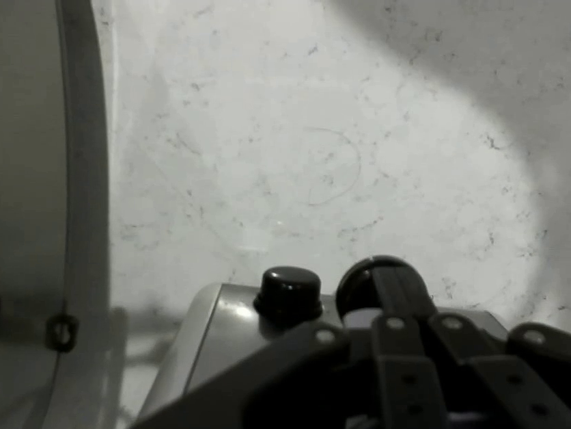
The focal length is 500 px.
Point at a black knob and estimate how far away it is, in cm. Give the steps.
Pixel: (291, 291)
Endpoints: (254, 300), (319, 297)
Span in pixels = sqrt((319 - 254)^2 + (300 - 297)^2) = 65 px
Real span: about 2.7 cm
Distance = focal length * real span / span in pixels = 500 * 2.7 / 65 = 20.8 cm
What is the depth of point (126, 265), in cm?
25.9
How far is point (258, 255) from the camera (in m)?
0.259
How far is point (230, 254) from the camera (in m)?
0.259
